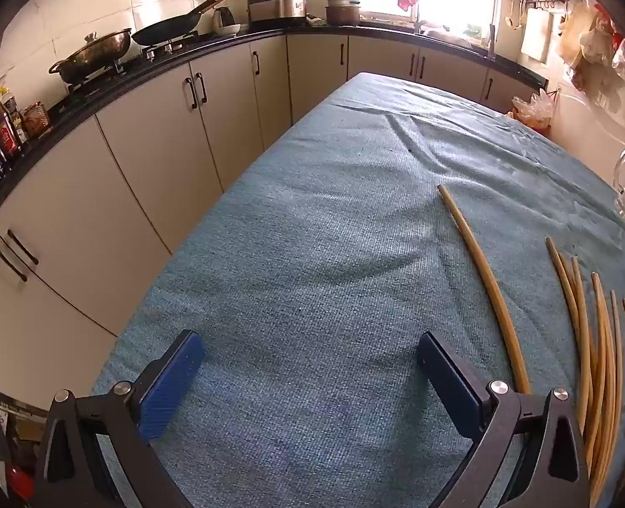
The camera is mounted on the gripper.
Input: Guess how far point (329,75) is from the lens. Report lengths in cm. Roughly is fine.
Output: I'd say 118 centimeters.
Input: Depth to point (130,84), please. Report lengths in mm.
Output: It's roughly 462 millimeters from the lens.
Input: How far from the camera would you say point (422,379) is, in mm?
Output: Close to 100 millimeters.
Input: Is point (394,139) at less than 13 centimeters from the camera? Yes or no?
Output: no
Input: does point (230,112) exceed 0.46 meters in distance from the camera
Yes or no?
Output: yes
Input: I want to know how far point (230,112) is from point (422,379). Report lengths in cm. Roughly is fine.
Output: Somewhere around 115 centimeters.
